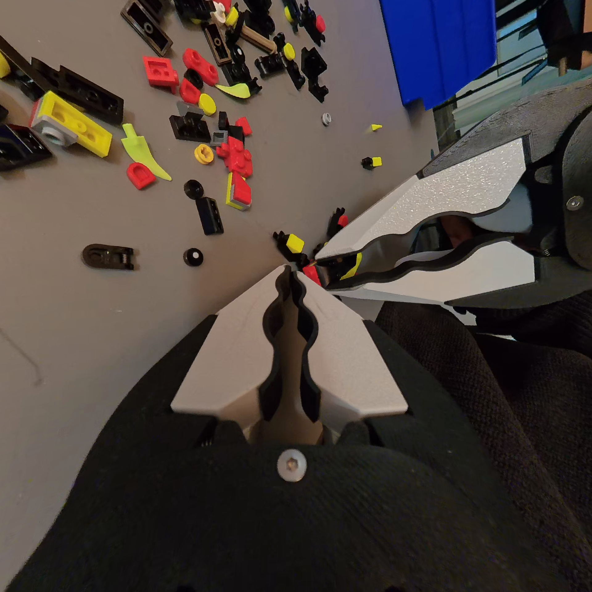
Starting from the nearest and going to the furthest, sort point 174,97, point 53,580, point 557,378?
1. point 53,580
2. point 174,97
3. point 557,378

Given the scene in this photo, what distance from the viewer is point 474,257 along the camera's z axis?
123mm

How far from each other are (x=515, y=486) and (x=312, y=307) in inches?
7.11

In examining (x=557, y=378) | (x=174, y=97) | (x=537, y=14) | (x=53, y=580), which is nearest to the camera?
(x=53, y=580)

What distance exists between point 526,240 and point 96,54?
0.647 ft

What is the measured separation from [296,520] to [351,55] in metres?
0.331

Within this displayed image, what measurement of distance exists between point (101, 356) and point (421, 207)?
146mm

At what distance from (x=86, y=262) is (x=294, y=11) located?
0.664 ft

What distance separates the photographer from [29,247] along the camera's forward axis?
72 mm

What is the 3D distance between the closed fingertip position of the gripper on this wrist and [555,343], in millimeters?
303

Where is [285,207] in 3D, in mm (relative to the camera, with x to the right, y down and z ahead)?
(-6, -56, 156)

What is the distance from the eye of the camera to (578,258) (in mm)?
112

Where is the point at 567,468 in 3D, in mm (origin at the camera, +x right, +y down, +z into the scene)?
(186, 118, 170)

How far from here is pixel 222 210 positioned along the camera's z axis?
0.398ft

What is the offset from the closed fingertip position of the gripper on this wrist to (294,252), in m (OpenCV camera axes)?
(-0.001, -0.013, 0.000)

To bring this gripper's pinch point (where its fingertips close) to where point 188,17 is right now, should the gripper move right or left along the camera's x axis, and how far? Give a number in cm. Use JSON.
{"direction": "left", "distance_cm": 4.7}

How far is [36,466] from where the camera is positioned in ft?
0.233

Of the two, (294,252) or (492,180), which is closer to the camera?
(492,180)

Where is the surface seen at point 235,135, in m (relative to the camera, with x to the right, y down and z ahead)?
(-0.030, -0.080, 0.123)

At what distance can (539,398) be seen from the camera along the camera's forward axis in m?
0.211

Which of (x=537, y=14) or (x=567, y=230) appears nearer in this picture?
(x=567, y=230)

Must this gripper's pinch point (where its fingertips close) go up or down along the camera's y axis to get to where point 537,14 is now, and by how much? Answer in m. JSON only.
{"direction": "up", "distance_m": 1.780}

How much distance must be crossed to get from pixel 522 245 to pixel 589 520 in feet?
0.586

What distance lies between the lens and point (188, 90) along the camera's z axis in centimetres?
10.9

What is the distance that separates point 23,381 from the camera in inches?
2.76

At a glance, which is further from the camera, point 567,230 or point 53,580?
point 567,230

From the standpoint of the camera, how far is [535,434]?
190mm
